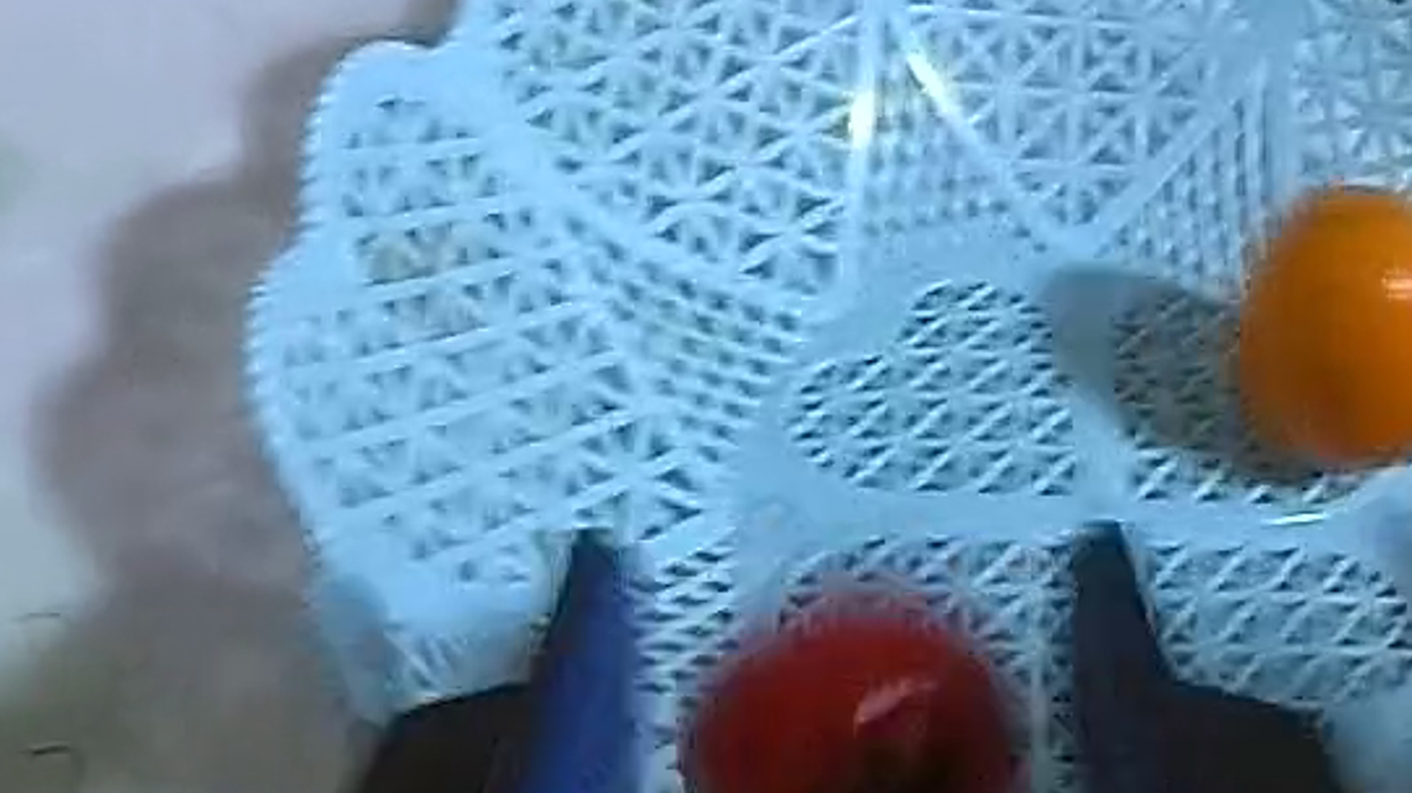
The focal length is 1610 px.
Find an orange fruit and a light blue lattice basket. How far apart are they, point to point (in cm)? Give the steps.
Orange fruit: at (1355, 324), depth ≈ 21.2 cm
Light blue lattice basket: at (606, 116), depth ≈ 23.1 cm
Offset across the image ≈ 10.8 cm
Depth offset = 23.1 - 21.2 = 1.9 cm
Distance = sqrt(offset across the image^2 + depth offset^2) = sqrt(10.8^2 + 1.9^2) = 11.0 cm
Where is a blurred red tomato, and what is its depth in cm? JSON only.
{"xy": [854, 768], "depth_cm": 11.4}
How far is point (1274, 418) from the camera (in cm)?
22.3
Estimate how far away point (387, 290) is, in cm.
19.1
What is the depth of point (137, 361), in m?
0.23
